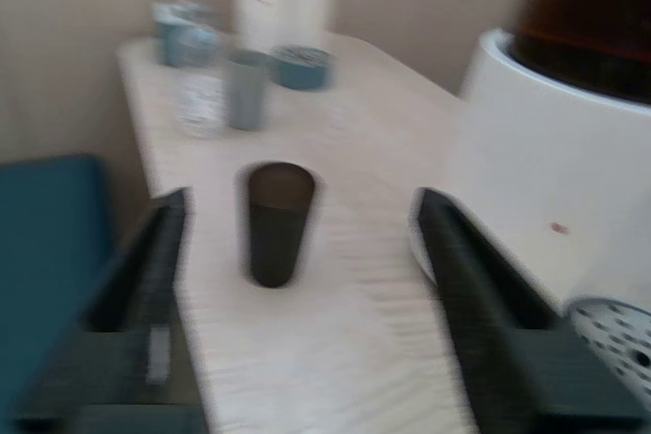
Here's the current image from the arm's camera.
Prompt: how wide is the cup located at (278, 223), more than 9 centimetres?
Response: no

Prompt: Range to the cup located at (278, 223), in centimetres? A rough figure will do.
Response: 40 centimetres.

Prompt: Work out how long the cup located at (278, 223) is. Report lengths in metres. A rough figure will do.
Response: Approximately 0.13 metres.

